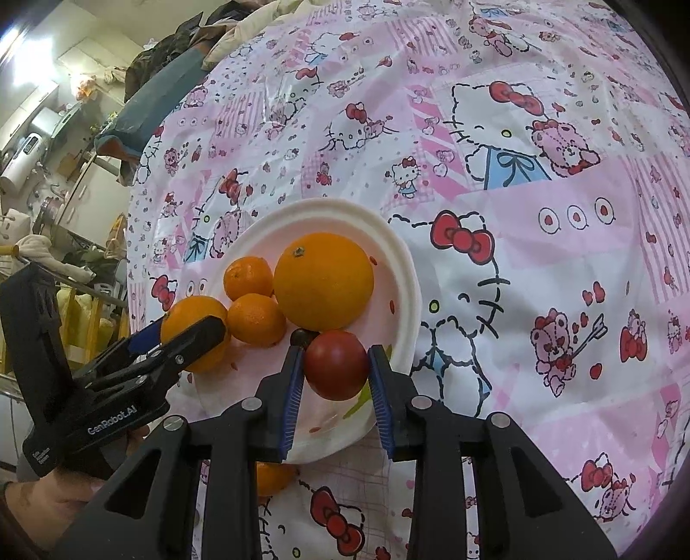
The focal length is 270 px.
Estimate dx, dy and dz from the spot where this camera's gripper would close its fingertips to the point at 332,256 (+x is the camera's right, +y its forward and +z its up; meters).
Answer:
(-0.002, 0.023, 0.054)

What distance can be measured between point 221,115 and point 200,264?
29.3 cm

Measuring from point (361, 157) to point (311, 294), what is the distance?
138 millimetres

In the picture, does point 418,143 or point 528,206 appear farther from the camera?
point 418,143

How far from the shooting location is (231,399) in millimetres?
194

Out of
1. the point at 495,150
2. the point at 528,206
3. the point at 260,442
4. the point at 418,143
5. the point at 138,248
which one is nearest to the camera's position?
the point at 260,442

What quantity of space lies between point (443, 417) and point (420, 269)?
0.103m

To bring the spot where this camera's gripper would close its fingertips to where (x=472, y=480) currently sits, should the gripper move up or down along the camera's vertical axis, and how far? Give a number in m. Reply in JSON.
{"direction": "down", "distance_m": 0.068}

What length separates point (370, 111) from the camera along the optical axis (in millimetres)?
221

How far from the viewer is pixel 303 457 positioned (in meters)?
0.134

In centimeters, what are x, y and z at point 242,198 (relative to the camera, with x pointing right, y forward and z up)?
(-10.1, 26.9, 9.7)

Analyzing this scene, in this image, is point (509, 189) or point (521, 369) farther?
point (509, 189)

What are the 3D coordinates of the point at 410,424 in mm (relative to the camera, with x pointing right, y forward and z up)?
(23, 70, -41)

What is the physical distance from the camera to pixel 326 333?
0.122 meters

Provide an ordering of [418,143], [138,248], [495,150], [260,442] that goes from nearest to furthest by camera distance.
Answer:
[260,442]
[495,150]
[418,143]
[138,248]

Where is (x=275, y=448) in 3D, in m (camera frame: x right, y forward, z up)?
(-0.016, 0.062, -0.044)

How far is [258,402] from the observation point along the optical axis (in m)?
0.076

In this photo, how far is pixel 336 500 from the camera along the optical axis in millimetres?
135

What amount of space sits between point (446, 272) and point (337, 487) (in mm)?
153

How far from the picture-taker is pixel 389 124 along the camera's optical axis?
0.212 metres

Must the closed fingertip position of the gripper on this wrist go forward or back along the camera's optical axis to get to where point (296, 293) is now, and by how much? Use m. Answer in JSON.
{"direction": "forward", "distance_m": 0.025}

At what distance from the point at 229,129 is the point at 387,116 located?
0.892 ft

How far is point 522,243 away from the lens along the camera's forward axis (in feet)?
0.410

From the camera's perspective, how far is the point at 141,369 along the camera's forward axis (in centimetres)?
10.5

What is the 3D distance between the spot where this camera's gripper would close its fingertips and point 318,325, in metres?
0.036

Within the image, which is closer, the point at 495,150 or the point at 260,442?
the point at 260,442

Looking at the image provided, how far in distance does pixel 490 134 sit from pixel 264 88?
374 millimetres
